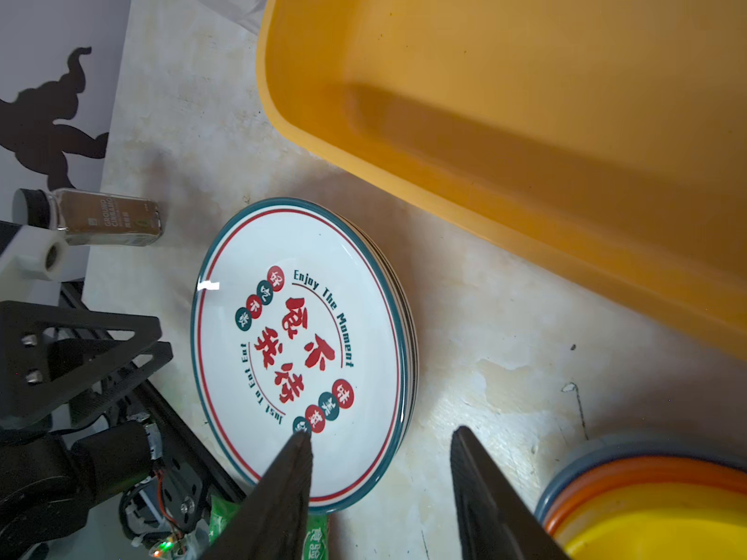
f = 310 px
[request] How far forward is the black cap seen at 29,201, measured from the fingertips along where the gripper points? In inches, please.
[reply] 8.2 in
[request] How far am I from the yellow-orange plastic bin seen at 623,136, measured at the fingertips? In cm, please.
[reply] 17.6 cm
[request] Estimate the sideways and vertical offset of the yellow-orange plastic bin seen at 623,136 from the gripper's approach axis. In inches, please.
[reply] right 4.8 in, then up 2.8 in
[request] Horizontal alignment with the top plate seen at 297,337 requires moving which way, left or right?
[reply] left
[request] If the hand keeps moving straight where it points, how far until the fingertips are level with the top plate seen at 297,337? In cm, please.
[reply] 13.1 cm
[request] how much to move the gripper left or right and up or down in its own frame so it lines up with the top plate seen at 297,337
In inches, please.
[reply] left 2.4 in, then down 2.6 in
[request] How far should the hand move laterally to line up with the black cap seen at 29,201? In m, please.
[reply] left 0.301 m
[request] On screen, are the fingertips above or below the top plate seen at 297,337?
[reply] below
